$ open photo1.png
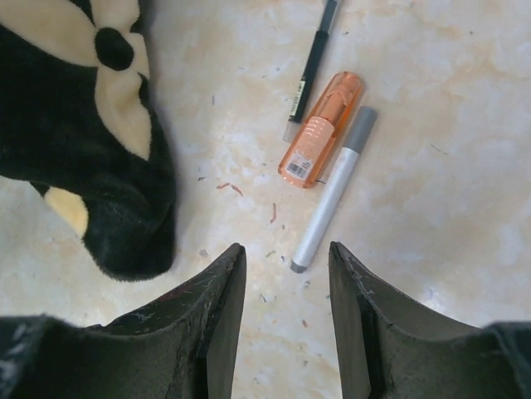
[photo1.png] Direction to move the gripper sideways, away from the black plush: right.
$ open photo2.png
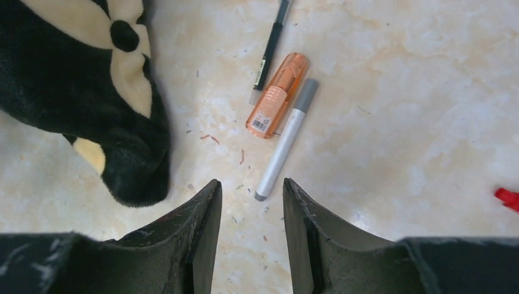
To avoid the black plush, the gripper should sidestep right.
